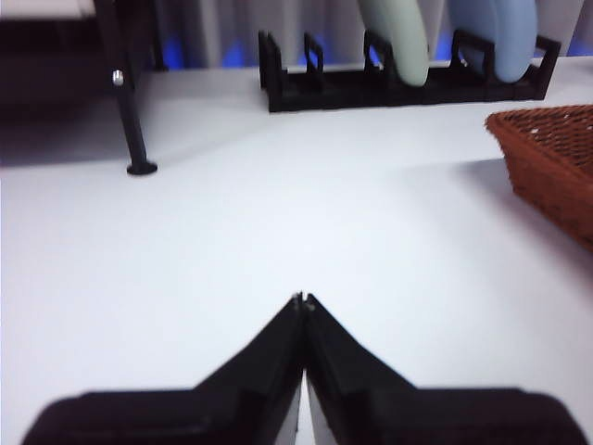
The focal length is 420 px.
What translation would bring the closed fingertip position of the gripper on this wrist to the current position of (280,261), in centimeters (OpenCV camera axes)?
(-1.7, 0.1, 17.4)

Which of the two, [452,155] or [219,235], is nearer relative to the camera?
[219,235]

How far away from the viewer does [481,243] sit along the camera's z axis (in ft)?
1.08

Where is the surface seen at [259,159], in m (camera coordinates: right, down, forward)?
(-0.045, -0.066, 0.436)

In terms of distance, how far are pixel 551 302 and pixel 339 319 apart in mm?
140

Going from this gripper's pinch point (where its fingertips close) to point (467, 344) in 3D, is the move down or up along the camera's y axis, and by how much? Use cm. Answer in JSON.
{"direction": "down", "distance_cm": 4.5}

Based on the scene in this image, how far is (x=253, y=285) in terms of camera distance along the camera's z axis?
11.30 inches

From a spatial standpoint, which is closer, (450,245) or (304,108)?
(450,245)

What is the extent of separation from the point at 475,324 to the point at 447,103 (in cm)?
40.1

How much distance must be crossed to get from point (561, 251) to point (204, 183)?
0.30m

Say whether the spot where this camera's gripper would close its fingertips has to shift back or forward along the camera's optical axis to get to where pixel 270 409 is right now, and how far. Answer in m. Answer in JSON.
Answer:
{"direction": "back", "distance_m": 0.056}

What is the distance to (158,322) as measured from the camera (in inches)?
10.21

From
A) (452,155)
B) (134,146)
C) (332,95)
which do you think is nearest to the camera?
(134,146)

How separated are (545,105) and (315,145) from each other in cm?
34.9

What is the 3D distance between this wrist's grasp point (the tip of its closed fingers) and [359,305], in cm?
14.8

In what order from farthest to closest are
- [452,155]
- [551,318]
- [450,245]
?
[452,155], [450,245], [551,318]

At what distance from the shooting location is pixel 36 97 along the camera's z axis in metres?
0.34

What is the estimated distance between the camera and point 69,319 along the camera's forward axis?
260mm

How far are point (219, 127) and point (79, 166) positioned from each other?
0.520ft

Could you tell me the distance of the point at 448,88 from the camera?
57.4 cm

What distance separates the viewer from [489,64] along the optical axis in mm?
574

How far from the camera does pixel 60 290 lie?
27.9 cm

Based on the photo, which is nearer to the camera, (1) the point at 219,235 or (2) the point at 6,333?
(2) the point at 6,333

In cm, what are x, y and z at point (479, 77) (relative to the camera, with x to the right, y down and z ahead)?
(25.4, -21.0, 61.0)

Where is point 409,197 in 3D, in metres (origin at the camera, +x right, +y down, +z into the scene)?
(0.096, -0.024, 0.383)

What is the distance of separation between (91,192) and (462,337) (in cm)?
32.7

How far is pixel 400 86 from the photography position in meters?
0.56
